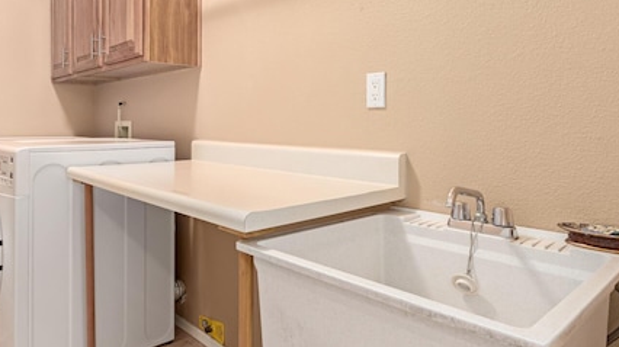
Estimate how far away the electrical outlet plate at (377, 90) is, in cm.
134.2
